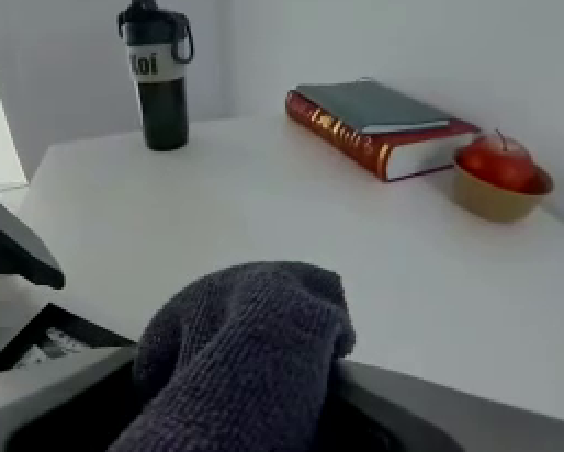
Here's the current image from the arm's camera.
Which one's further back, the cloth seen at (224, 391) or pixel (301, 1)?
Pixel (301, 1)
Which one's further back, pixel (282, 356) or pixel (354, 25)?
Pixel (354, 25)
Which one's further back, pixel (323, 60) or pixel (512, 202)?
Pixel (323, 60)
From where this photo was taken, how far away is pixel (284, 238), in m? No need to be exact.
0.32 m
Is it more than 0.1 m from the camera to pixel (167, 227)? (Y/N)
Y
